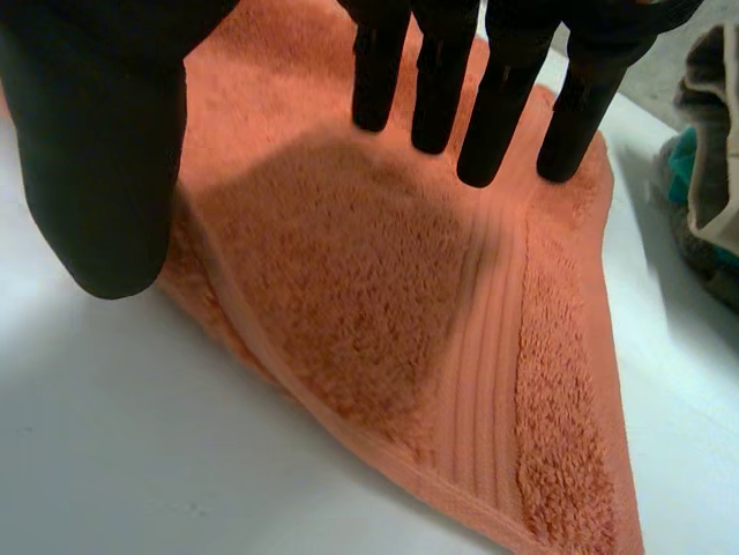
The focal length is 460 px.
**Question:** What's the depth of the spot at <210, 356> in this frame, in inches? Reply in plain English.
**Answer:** In camera coordinates, the spot at <210, 356> has a depth of 5.5 inches.

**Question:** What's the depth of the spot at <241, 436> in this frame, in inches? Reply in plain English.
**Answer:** In camera coordinates, the spot at <241, 436> has a depth of 5.1 inches.

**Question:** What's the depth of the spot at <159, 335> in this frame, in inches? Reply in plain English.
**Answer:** In camera coordinates, the spot at <159, 335> has a depth of 5.4 inches.

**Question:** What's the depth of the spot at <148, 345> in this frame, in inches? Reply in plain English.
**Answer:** In camera coordinates, the spot at <148, 345> has a depth of 5.3 inches.

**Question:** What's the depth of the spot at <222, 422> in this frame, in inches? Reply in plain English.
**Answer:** In camera coordinates, the spot at <222, 422> has a depth of 5.1 inches.

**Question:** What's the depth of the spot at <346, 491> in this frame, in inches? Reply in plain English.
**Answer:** In camera coordinates, the spot at <346, 491> has a depth of 5.2 inches.

